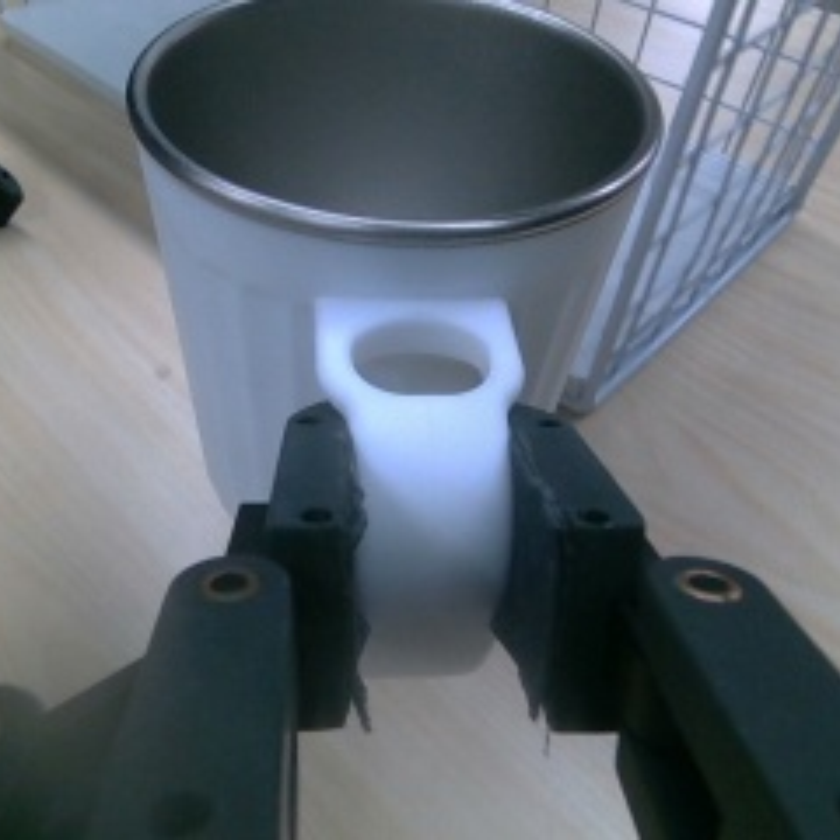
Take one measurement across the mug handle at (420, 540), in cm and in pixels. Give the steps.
True size ≈ 5.0 cm
Opposite edges: (420, 302), (420, 673)
Size in pixels = 673 − 302 = 371 px
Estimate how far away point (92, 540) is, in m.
0.23
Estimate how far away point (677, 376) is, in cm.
26.7
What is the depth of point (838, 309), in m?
0.29
